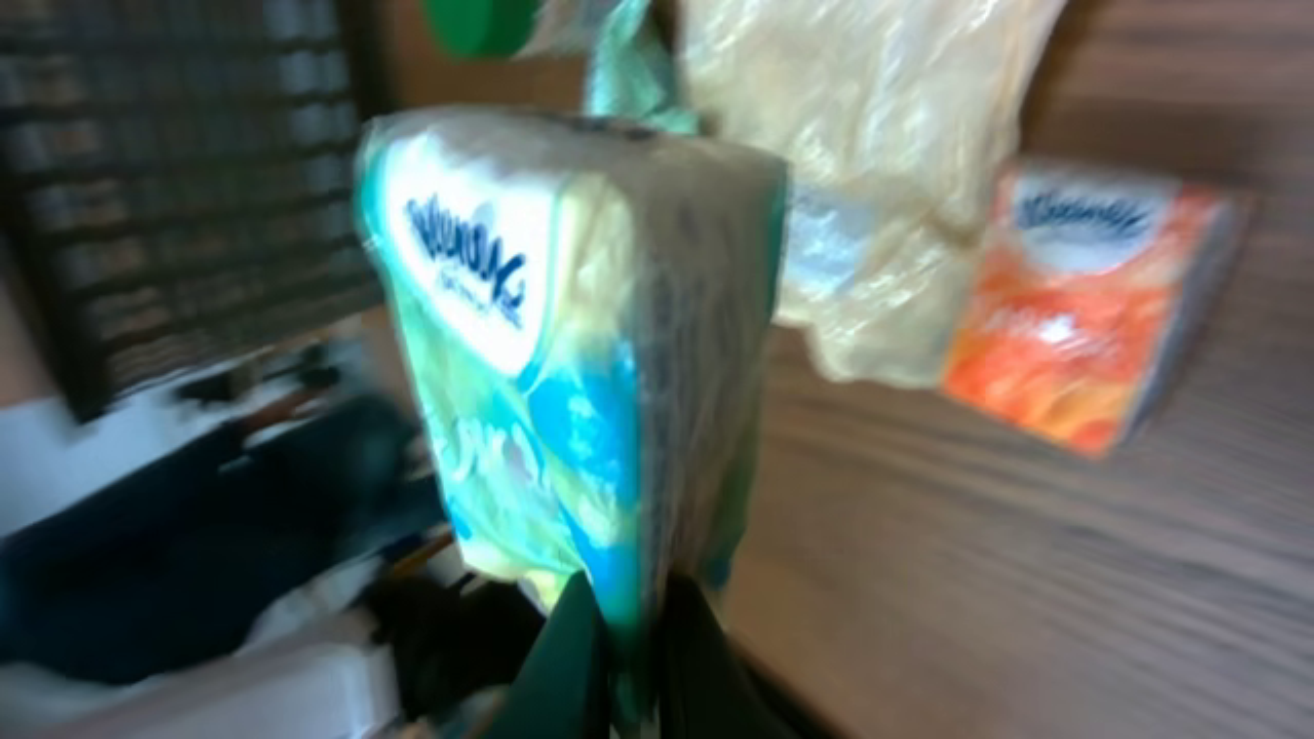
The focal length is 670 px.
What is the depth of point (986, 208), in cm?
19.5
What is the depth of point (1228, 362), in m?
0.174
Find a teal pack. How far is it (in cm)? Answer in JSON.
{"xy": [571, 235], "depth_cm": 6.4}
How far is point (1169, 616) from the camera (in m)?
0.203
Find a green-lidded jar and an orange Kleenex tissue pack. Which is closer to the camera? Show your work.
Green-lidded jar: at (485, 29), depth: about 25.4 cm
Orange Kleenex tissue pack: at (1111, 239), depth: about 16.2 cm
Depths: 16.2 < 25.4
Closer to the camera: orange Kleenex tissue pack
